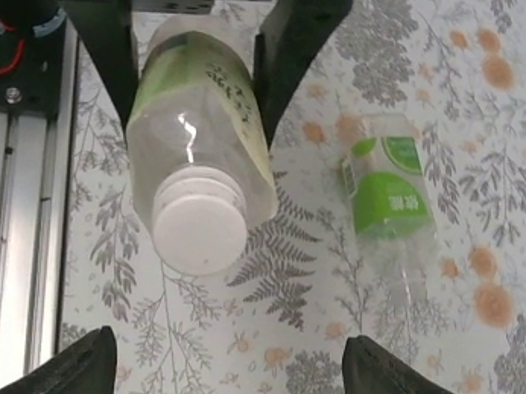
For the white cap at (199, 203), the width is 2.8 cm.
